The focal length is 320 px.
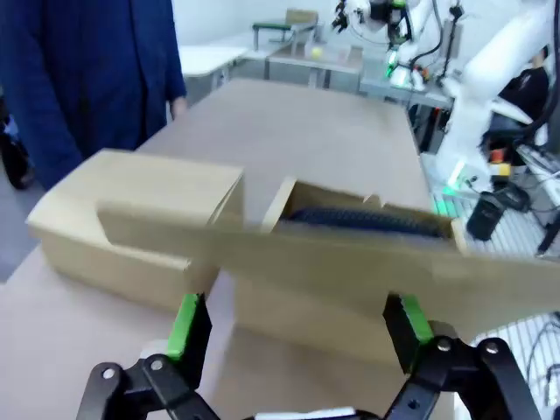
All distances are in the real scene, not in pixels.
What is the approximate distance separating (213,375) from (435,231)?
12.01 inches

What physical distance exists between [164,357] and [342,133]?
71.2 cm

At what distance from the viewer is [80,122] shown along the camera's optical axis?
53.0cm

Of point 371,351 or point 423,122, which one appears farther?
point 423,122

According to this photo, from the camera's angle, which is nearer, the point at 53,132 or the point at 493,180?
the point at 53,132

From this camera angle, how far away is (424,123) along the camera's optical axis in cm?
201.5

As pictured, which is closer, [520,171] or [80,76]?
[80,76]

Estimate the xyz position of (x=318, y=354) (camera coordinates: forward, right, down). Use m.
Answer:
(0.311, 0.041, 0.148)

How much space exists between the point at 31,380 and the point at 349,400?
342mm

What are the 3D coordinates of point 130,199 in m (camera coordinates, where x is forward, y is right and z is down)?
(0.346, -0.175, -0.018)

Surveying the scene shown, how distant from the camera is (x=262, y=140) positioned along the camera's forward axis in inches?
26.14

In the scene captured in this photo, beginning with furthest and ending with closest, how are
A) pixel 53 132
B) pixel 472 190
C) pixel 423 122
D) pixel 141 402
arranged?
pixel 423 122 → pixel 472 190 → pixel 53 132 → pixel 141 402

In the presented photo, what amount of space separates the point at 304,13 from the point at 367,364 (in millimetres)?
2806

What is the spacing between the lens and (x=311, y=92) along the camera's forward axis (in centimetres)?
95.8

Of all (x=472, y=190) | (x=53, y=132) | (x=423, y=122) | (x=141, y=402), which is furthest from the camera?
(x=423, y=122)

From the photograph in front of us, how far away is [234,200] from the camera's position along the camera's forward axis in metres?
0.398

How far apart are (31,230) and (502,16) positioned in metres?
3.598

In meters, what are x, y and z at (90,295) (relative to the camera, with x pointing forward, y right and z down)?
(0.335, -0.233, 0.099)

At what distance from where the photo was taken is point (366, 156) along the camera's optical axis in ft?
2.137

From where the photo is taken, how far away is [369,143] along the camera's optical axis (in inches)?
27.60

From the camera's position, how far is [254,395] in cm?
27.1

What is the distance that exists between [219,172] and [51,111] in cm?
34.3

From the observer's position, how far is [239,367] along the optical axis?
11.55 inches
